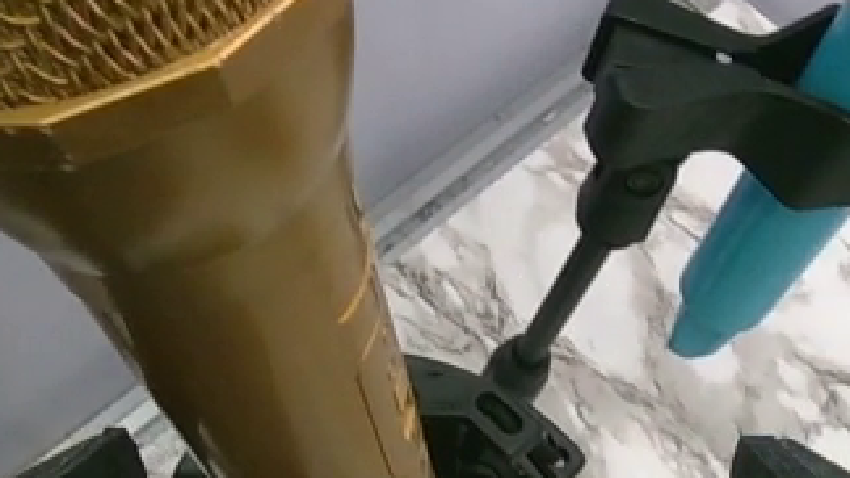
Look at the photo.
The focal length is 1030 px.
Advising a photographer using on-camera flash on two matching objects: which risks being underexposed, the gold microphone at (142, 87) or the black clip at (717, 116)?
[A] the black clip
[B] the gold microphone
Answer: A
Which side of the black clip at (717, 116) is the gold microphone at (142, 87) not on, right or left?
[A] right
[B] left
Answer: A
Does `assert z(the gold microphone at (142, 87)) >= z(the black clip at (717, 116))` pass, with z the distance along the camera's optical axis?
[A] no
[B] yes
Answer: A
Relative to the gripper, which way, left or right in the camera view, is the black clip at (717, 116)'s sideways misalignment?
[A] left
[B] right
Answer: B
